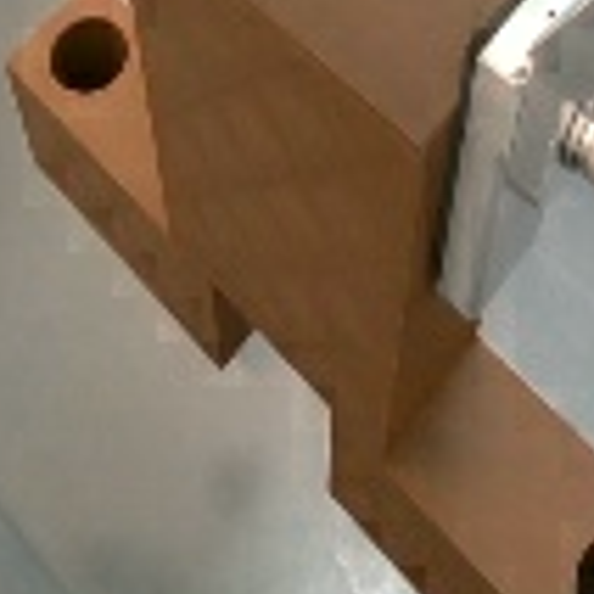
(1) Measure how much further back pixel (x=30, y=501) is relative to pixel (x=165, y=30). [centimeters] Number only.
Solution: 26.5
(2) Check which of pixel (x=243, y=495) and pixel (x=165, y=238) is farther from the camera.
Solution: pixel (x=243, y=495)
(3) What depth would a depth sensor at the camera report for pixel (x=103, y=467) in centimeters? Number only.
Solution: 41.0
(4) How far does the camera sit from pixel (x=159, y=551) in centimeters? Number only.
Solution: 39.4
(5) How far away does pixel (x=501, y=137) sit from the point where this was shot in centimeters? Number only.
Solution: 10.5
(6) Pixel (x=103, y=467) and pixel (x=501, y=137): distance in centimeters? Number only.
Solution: 33.4
